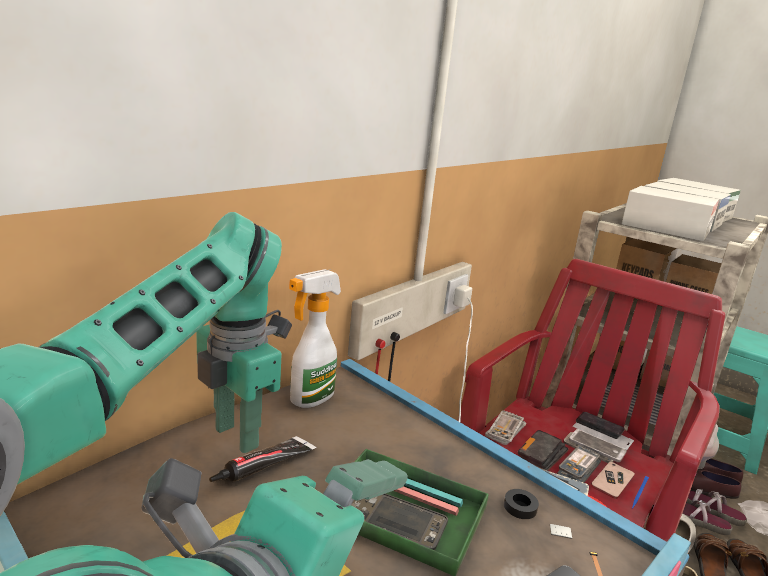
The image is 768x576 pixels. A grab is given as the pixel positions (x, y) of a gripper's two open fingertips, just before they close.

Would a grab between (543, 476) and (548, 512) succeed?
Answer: No

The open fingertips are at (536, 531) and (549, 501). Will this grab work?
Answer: No

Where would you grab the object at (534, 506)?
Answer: [[496, 498], [545, 514]]

